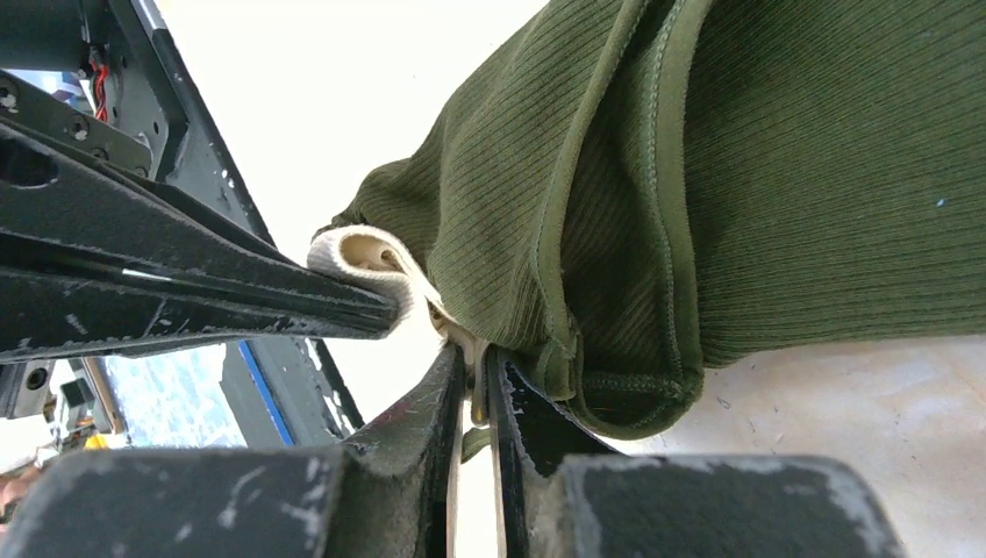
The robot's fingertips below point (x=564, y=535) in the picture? no
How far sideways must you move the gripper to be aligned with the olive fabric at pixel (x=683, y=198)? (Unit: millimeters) right by 36 millimetres
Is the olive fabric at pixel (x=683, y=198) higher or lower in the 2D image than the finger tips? higher
